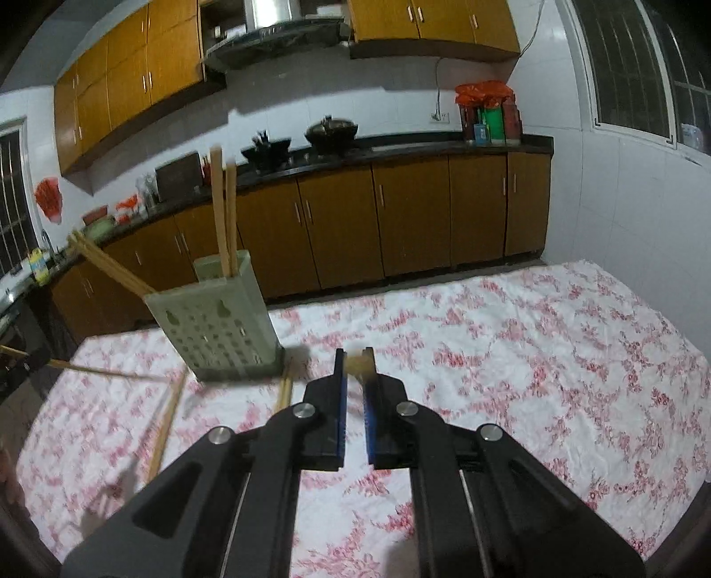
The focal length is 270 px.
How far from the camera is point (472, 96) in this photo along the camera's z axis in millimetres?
1377

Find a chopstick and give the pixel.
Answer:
[359, 363]

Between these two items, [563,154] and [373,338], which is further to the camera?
[563,154]

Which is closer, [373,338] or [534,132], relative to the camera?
[373,338]

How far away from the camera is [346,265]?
5.085 ft

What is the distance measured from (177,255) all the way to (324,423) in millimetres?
1733

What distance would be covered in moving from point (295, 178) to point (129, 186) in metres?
1.686

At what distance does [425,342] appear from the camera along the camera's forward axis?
0.337 meters

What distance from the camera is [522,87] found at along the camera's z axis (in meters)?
1.216

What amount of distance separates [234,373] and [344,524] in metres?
0.226

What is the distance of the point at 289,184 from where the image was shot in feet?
4.227

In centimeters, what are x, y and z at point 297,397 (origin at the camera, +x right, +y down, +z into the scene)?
(-6.3, 12.1, 28.6)

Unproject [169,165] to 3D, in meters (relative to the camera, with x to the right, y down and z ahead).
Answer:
(-1.399, -0.947, 1.572)

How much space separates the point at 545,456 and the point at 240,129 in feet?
7.006

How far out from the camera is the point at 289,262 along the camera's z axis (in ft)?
4.956

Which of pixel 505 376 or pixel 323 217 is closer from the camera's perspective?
pixel 505 376

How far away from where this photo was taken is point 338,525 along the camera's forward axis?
0.524ft

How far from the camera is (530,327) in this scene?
1.050ft
